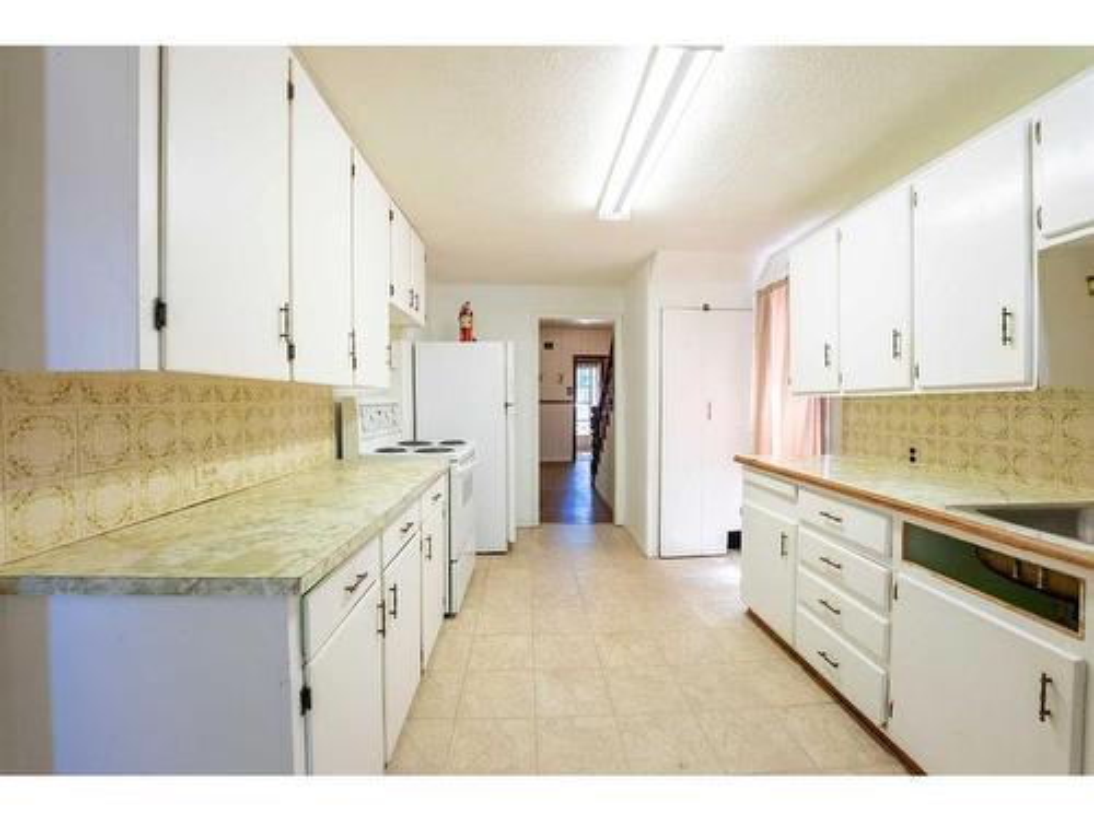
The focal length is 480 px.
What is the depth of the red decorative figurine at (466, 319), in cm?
402.3
